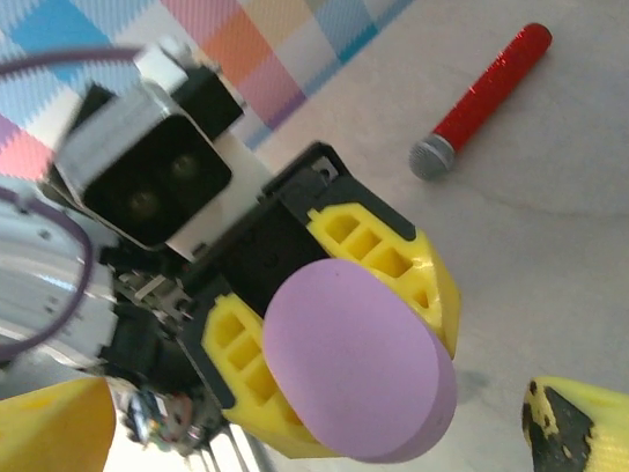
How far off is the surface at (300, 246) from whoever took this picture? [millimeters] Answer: 185 mm.
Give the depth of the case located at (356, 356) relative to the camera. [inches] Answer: 4.6 in.
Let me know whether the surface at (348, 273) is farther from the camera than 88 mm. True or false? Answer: True.
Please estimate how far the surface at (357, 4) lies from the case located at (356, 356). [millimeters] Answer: 775 mm.
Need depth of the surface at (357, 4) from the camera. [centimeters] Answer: 76.3 cm.
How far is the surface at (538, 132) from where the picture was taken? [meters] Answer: 0.501 m.
